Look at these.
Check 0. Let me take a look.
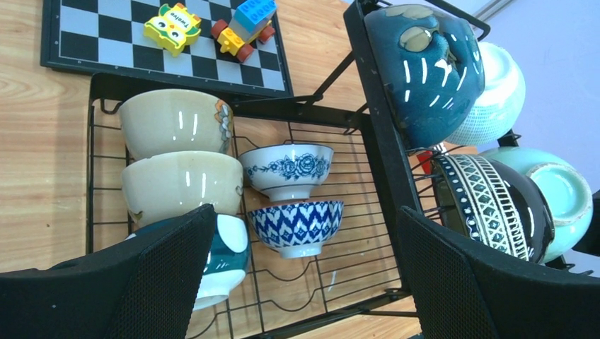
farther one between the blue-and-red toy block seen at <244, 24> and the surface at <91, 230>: the blue-and-red toy block seen at <244, 24>
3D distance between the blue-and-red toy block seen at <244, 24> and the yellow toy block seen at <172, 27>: 9.5 centimetres
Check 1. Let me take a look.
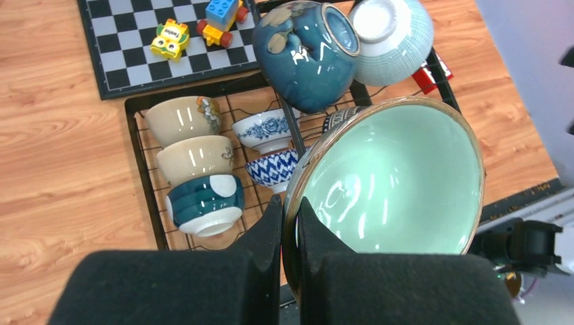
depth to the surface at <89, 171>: 48.1 centimetres
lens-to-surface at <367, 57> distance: 33.1 centimetres
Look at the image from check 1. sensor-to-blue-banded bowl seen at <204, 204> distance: 39.0 centimetres
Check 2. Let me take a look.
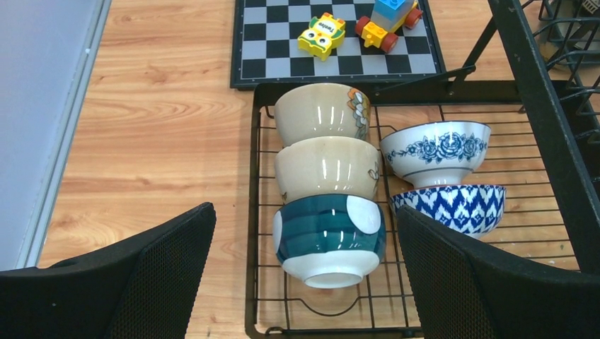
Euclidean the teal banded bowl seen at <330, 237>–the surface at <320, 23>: 34.0 centimetres
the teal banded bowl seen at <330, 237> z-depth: 25.9 centimetres
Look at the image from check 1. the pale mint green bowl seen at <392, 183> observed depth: 17.2 centimetres
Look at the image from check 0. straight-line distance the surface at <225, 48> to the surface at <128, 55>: 12.5 centimetres
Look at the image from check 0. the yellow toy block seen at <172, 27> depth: 39.9 centimetres
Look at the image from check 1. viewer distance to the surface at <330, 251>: 8.1 centimetres
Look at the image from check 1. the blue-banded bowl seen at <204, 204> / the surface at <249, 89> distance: 24.9 centimetres
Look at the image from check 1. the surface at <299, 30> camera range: 26.8 centimetres
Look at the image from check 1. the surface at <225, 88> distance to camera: 49.7 centimetres
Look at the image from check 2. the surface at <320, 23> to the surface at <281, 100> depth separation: 12.1 centimetres
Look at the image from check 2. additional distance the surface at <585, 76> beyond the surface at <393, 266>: 10.4 centimetres
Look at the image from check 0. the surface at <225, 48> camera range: 43.4 centimetres
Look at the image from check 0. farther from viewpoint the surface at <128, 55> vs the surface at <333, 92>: the surface at <333, 92>
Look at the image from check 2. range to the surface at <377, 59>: 45.4 centimetres
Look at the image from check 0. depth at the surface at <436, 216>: 22.3 centimetres
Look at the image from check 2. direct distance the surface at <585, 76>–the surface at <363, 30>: 35.0 centimetres
